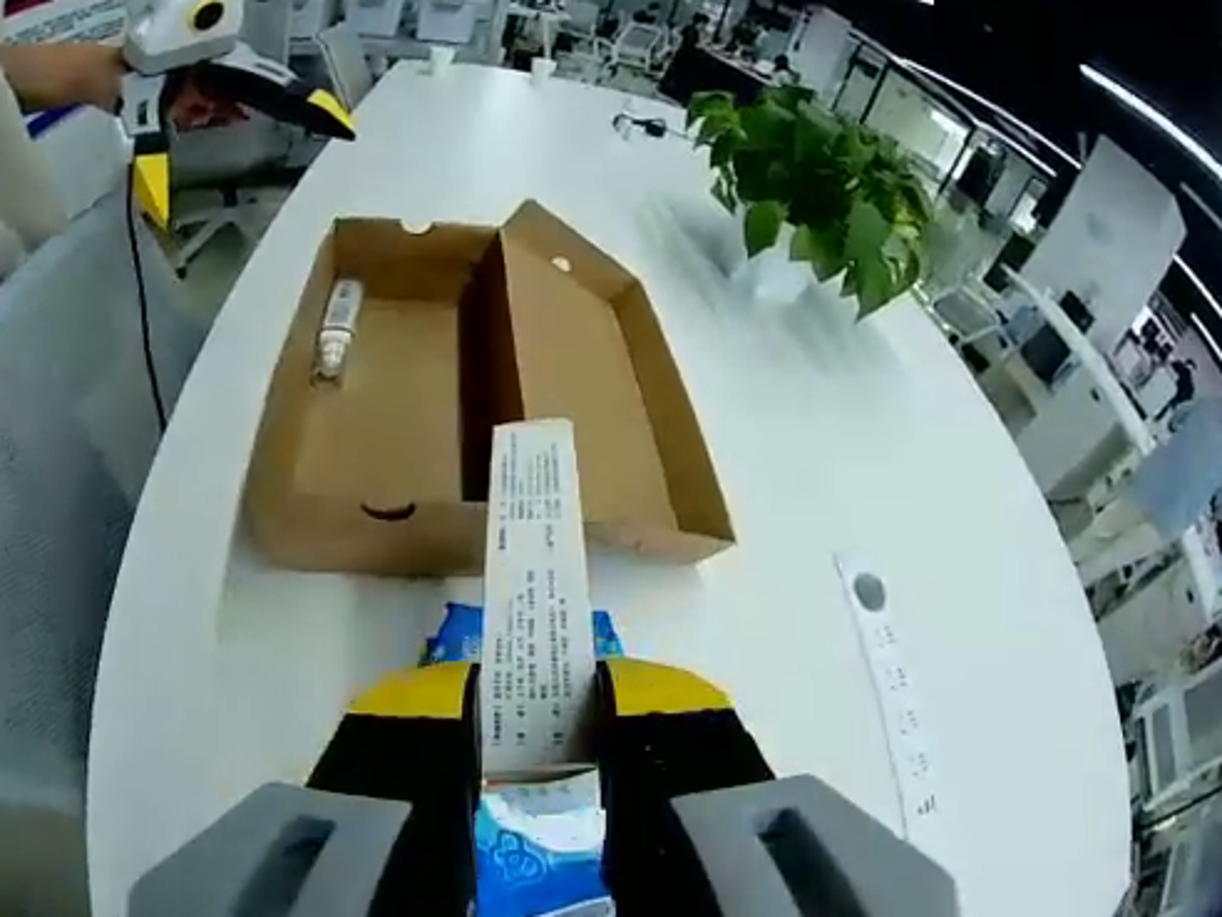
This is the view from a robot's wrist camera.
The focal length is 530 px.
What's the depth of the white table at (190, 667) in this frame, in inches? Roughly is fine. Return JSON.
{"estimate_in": 10}
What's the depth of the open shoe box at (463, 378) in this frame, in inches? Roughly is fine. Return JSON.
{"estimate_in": 17}
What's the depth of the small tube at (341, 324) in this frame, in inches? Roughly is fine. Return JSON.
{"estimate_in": 16}
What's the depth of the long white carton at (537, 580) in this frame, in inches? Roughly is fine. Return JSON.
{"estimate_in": 5}
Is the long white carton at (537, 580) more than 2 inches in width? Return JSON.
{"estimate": false}
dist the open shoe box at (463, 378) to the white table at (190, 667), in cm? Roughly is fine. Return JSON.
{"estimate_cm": 31}
